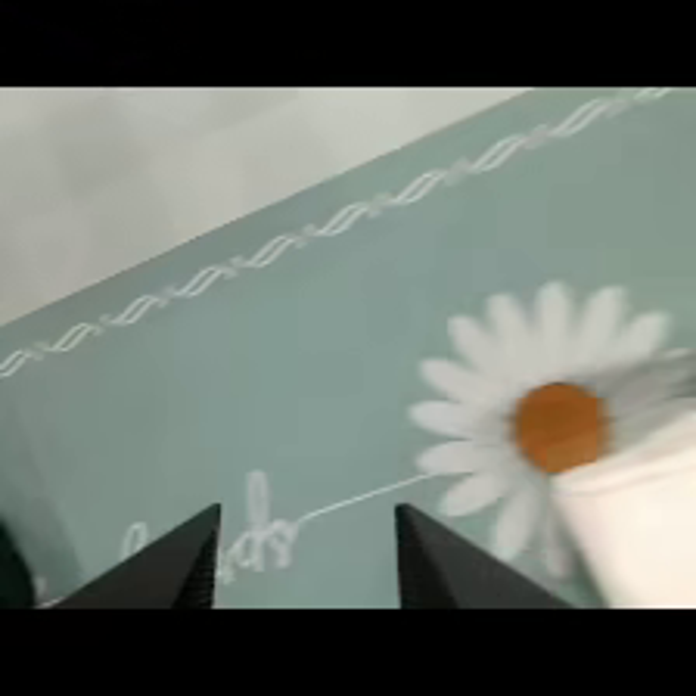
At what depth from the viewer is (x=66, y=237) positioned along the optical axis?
0.348 m

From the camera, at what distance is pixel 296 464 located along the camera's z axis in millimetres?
333

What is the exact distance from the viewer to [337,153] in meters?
0.322

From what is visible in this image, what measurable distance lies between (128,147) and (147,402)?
122 millimetres

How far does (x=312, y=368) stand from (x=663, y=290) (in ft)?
0.498

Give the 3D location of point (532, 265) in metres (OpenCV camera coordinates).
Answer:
(0.099, -0.052, 0.306)

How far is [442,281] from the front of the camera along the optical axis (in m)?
0.315

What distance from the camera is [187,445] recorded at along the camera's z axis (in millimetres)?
344

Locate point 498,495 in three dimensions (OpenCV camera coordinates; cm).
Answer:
(8.6, 4.8, 31.2)

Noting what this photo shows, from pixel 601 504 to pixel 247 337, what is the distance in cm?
17.0

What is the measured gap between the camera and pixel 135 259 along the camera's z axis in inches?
13.49

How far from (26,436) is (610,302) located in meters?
0.282

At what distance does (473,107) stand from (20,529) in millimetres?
298

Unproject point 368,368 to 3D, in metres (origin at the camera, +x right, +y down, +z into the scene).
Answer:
(0.030, -0.008, 0.323)

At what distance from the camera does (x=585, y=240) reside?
0.988ft

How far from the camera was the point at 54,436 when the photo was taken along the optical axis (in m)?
0.357

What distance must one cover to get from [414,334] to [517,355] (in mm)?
45

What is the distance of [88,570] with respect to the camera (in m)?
0.360
